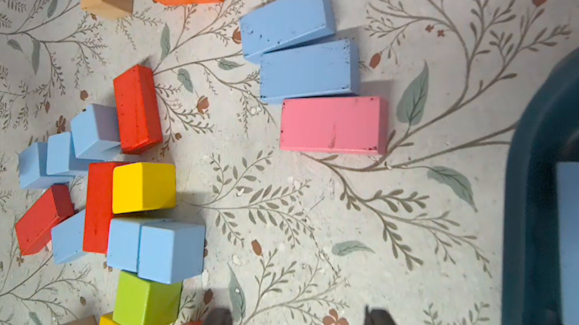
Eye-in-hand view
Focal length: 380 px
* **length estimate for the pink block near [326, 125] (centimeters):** 6
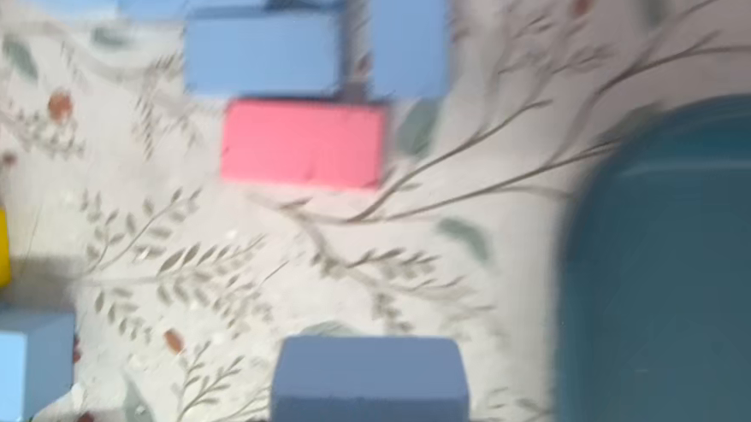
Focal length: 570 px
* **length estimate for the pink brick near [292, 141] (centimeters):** 6
